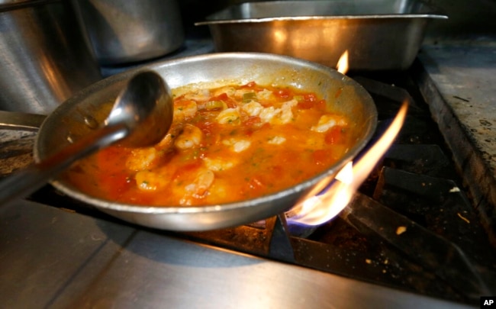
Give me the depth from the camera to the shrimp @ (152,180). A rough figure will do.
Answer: 28cm.
